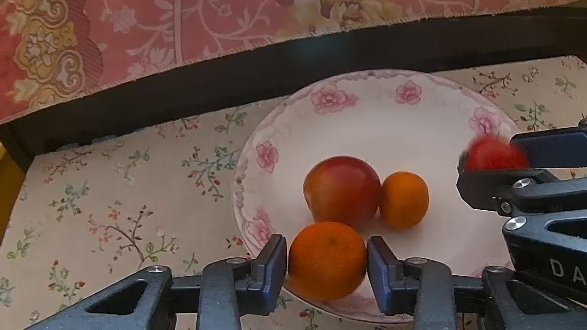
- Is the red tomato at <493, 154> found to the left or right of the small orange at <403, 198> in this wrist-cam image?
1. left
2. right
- 2. right
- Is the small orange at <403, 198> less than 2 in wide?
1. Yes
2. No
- 1. Yes
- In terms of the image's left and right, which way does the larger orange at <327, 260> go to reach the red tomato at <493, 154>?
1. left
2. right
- 2. right
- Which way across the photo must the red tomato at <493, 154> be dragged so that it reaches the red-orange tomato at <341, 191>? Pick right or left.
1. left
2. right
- 1. left
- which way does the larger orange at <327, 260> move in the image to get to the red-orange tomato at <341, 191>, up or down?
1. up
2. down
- 1. up
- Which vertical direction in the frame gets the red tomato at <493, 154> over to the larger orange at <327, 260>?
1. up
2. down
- 2. down
